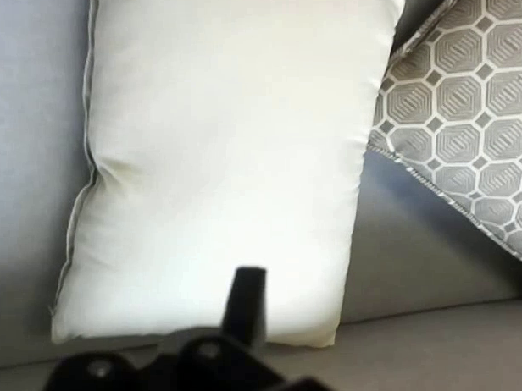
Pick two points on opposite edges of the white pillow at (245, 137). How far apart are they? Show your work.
Physical span ≈ 23.7 cm
Endpoints: (86, 118), (364, 152)
Apparent span = √((364 - 86)² + (152 - 118)²) = 280 px
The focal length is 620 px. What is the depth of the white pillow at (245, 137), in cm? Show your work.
Distance = focal length · physical span / apparent span = 620 · 23.7 / 280 = 52.5 cm
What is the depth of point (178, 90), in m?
0.49
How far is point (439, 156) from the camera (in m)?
0.61
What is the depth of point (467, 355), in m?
0.65
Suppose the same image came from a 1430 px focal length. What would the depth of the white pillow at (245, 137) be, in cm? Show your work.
Distance = focal length · physical span / apparent span = 1430 · 23.7 / 280 = 121.0 cm
